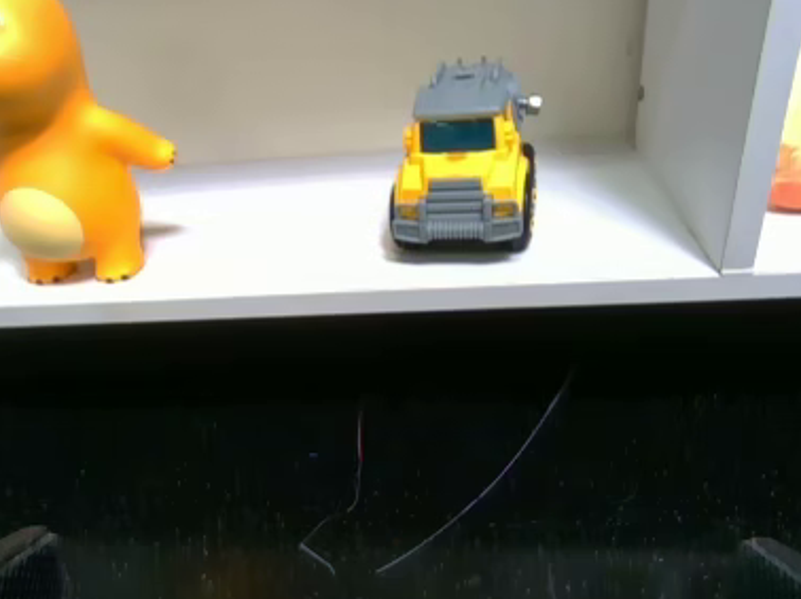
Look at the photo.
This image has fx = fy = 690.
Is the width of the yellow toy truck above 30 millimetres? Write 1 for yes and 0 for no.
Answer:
1
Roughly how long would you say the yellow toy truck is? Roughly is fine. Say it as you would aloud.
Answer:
Seventy-eight millimetres.
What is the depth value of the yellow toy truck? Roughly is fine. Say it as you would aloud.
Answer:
Two hundred eighty-four millimetres.
